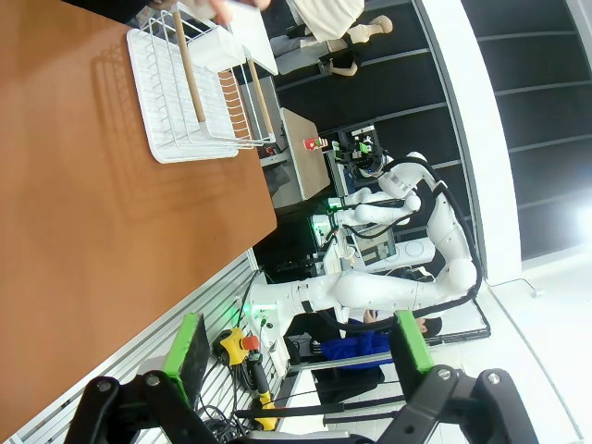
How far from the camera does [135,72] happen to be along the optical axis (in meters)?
0.570

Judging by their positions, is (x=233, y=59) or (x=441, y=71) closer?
(x=233, y=59)

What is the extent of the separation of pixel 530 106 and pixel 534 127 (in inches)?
11.54

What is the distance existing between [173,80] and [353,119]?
4243 millimetres

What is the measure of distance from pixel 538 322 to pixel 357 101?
3.793 m

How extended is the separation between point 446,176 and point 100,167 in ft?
15.706

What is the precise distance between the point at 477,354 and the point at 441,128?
303.7 cm

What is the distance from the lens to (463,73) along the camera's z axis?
378.5 centimetres

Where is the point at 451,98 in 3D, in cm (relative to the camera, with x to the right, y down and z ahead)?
(215.4, -176.8, 403.7)

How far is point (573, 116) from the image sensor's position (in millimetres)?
3475

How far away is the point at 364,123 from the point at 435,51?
1491mm

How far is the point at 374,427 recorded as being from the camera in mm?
2564

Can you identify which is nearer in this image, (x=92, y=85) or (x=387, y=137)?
(x=92, y=85)

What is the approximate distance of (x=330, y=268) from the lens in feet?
7.396

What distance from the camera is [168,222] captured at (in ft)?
2.041

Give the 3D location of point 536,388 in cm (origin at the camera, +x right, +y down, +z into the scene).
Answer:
(219.3, 146.7, 221.4)

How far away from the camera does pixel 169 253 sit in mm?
601

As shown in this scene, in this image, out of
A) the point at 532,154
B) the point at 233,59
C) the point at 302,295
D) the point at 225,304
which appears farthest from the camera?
the point at 532,154

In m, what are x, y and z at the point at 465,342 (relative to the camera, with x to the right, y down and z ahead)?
(1.957, 1.325, 3.354)

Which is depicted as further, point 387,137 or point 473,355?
point 387,137

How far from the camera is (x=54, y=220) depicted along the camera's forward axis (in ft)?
1.196

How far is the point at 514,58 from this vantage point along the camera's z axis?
353.2cm

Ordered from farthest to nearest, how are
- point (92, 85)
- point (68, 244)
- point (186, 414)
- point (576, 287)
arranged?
point (576, 287) > point (92, 85) > point (68, 244) > point (186, 414)
